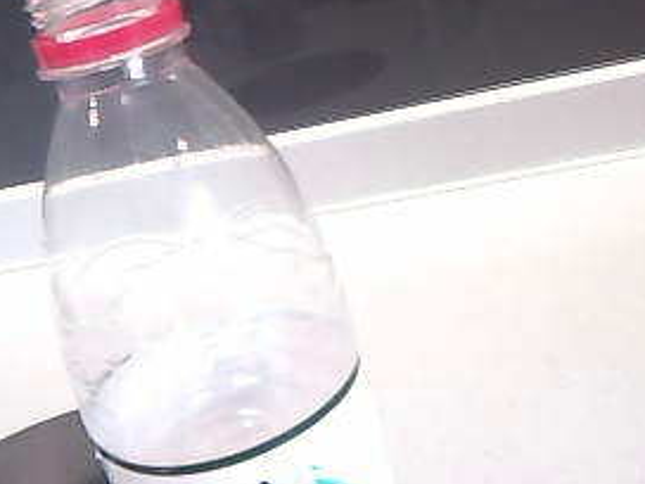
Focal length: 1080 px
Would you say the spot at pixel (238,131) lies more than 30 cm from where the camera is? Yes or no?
no
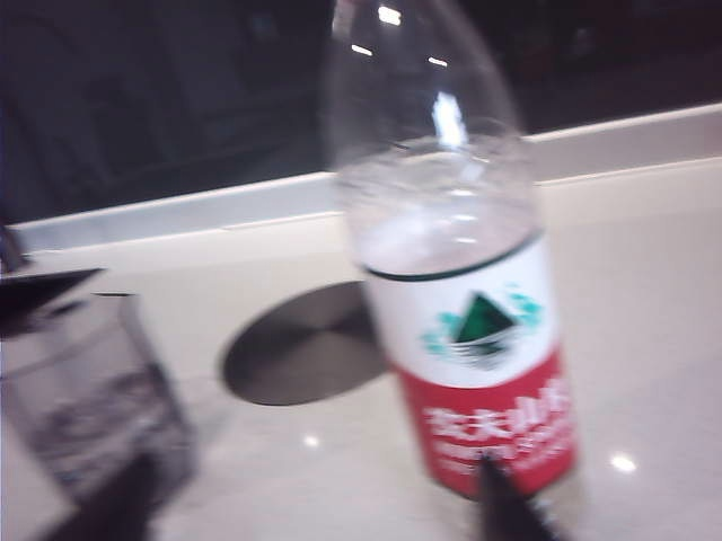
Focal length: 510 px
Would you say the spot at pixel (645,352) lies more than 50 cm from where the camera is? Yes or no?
no
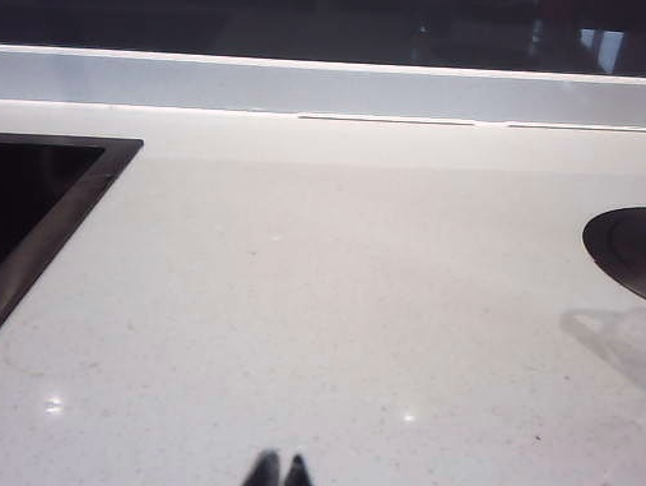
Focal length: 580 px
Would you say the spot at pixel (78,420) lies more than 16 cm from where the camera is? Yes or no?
yes
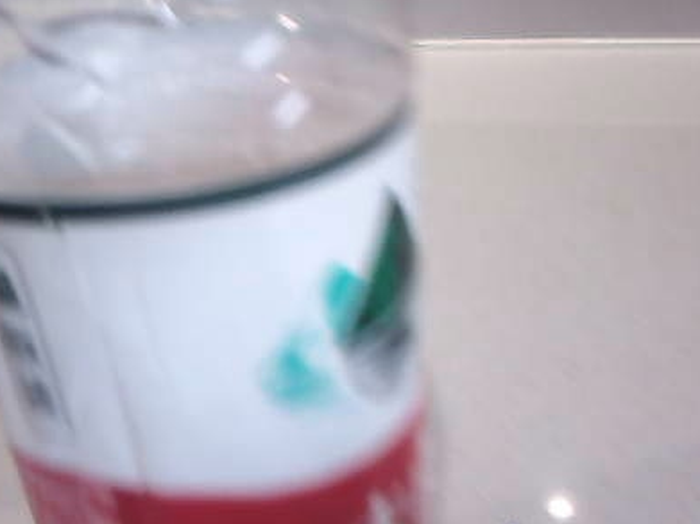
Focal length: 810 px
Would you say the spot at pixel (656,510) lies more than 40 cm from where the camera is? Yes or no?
no
